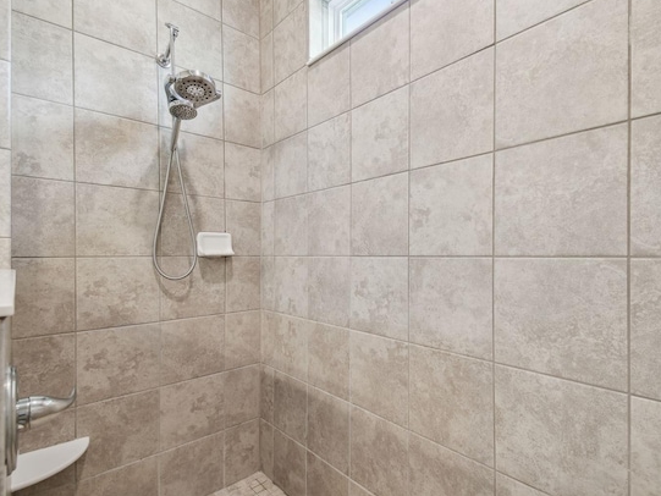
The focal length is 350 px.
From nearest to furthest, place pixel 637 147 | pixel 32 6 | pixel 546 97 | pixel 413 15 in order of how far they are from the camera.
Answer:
1. pixel 637 147
2. pixel 546 97
3. pixel 413 15
4. pixel 32 6

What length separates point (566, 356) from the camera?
752 millimetres

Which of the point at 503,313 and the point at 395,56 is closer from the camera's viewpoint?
the point at 503,313

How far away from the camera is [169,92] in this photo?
1.41 meters

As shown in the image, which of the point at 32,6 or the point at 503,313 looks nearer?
the point at 503,313

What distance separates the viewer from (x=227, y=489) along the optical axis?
1.71m

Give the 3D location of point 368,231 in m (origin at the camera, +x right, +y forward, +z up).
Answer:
(0.14, 1.24, 0.06)

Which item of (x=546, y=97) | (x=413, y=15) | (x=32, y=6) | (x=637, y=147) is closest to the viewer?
(x=637, y=147)

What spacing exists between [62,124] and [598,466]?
1.93 metres

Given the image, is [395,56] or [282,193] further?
[282,193]

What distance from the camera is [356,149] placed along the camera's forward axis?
129 centimetres

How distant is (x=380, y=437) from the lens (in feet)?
3.90

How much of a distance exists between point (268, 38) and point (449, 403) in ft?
6.09

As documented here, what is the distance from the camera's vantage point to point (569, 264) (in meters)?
0.75

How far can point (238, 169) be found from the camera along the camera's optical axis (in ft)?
5.88

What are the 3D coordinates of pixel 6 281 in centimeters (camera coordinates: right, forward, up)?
(-67, 77, -7)

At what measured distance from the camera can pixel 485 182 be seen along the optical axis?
902mm

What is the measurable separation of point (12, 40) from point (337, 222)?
1.29 m

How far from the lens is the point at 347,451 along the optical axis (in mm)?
1316

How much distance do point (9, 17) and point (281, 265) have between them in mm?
1214

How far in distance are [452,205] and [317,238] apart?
2.13ft

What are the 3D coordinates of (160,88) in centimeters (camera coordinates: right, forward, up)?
(-73, 157, 69)

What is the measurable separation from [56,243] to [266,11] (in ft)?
4.80
